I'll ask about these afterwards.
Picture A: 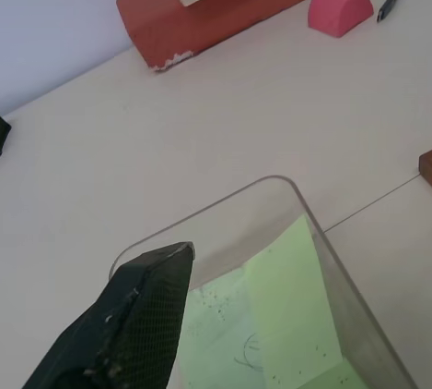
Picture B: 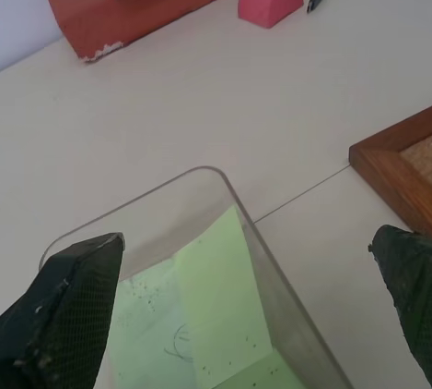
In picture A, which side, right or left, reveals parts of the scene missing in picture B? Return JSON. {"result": "left"}
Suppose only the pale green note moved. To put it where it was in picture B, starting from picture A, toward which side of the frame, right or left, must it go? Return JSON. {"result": "left"}
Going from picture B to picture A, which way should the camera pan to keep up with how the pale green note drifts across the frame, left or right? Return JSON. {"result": "right"}
